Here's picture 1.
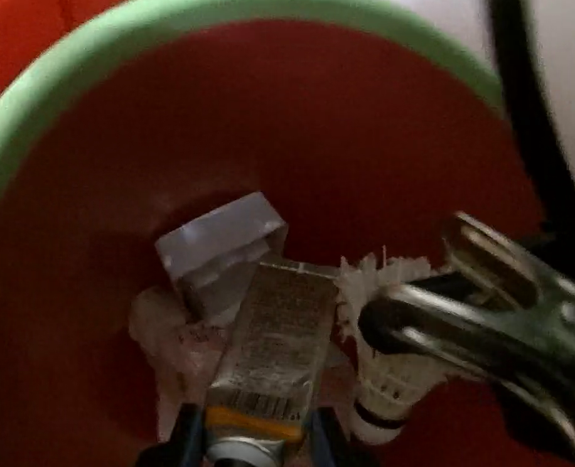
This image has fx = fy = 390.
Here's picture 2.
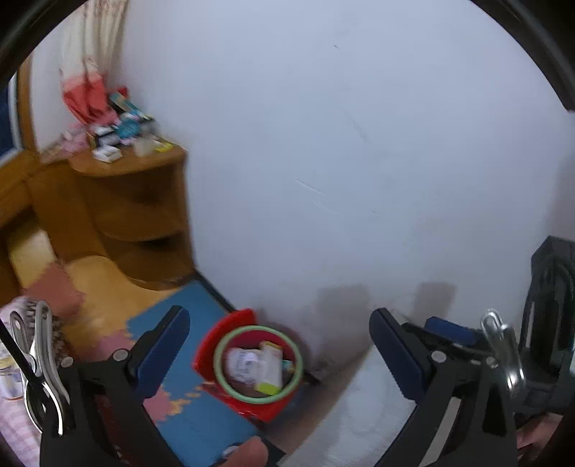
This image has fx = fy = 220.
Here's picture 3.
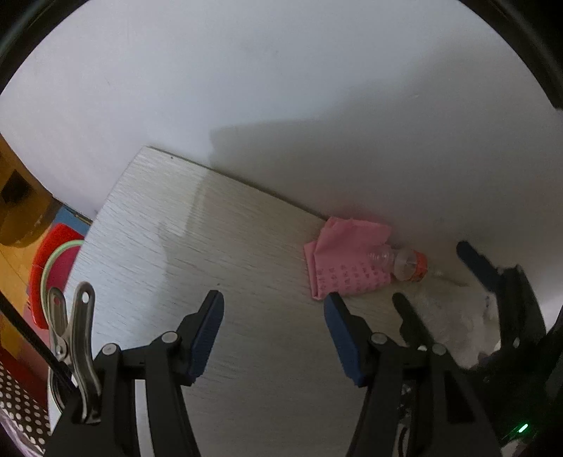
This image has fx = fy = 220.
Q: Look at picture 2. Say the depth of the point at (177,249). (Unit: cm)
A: Its depth is about 109.5 centimetres.
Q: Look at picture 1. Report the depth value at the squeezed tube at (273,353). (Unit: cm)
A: Close to 13.2 centimetres.
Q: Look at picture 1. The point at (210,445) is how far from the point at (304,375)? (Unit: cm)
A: I'd say 4.2 centimetres.
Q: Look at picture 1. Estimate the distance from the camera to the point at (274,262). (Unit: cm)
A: It's roughly 17.1 centimetres from the lens.
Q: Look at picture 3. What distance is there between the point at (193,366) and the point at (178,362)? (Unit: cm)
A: approx 0.6 centimetres
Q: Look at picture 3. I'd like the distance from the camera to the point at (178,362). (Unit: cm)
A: Around 6.8 centimetres.
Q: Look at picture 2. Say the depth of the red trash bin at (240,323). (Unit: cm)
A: The camera is 63.7 centimetres from the red trash bin at (240,323).
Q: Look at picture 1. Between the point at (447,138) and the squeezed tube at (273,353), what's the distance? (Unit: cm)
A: Around 13.1 centimetres, point to point.
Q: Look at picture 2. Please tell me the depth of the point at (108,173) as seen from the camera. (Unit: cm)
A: It's roughly 57.7 centimetres from the lens.
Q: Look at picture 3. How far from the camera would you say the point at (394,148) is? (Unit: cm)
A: Looks like 23.0 centimetres.
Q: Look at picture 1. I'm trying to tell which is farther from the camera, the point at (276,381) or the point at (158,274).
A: The point at (158,274).
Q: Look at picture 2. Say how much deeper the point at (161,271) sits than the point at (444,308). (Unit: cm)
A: Looks like 68.8 centimetres.
